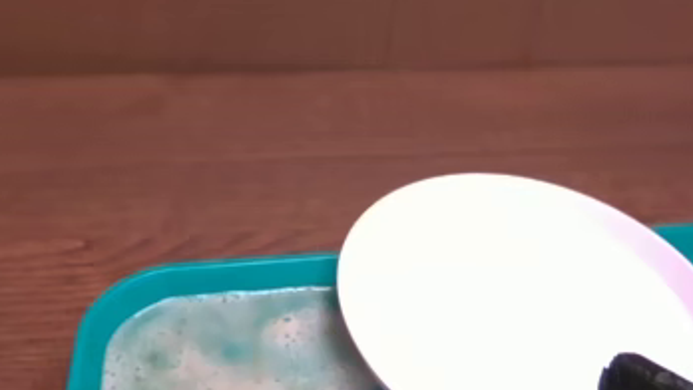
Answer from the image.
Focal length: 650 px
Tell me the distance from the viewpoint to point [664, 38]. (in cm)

Somewhere near 66.5 cm.

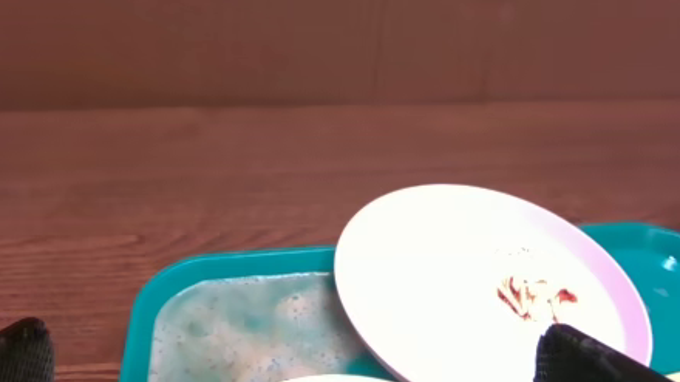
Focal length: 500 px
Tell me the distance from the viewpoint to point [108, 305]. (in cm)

Somewhere near 32.5 cm.

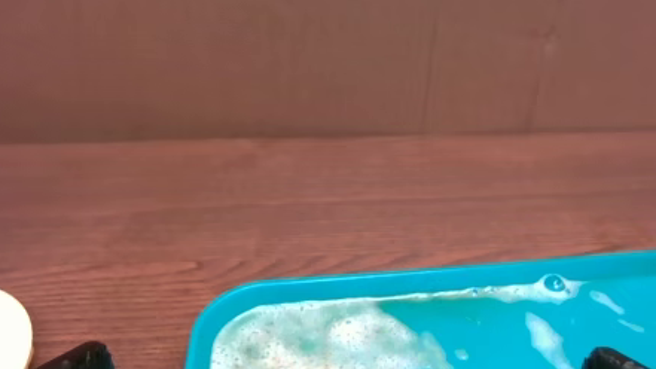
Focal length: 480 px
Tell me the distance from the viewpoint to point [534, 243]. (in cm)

Somewhere near 41.7 cm.

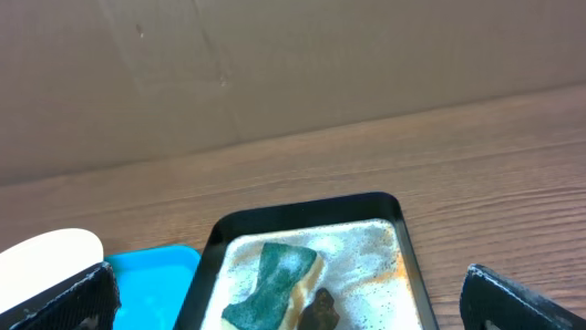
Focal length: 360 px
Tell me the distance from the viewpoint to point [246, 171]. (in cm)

Somewhere near 55.2 cm.

